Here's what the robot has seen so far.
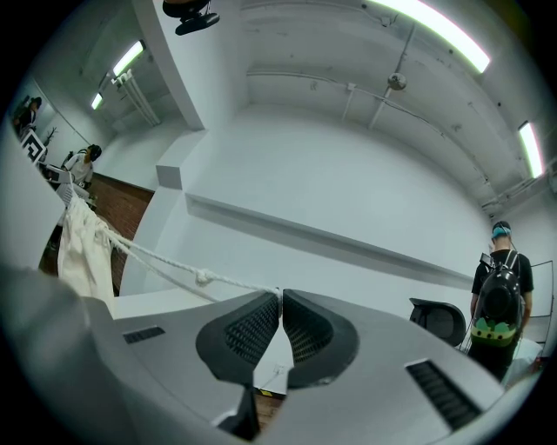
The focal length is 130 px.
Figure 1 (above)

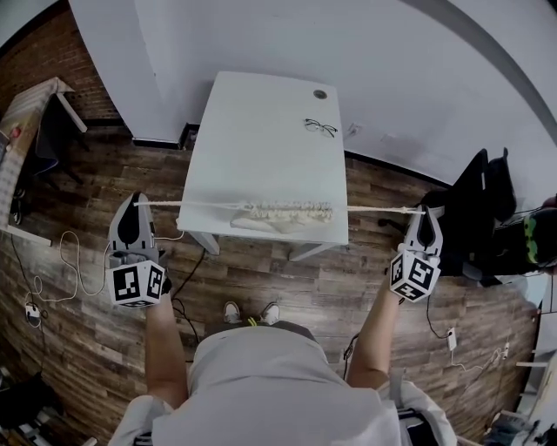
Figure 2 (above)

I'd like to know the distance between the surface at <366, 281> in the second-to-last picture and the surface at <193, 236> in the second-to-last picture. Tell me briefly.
About 1.572 meters apart.
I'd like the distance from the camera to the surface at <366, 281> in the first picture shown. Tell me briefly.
Roughly 0.931 meters.
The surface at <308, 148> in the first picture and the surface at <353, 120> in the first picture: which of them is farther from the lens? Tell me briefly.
Farther: the surface at <353, 120> in the first picture
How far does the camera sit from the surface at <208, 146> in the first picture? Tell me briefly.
That's 1.151 meters.
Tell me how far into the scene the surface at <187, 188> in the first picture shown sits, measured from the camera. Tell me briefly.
1.071 meters or so.
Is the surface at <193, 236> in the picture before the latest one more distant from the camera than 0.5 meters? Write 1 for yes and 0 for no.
1
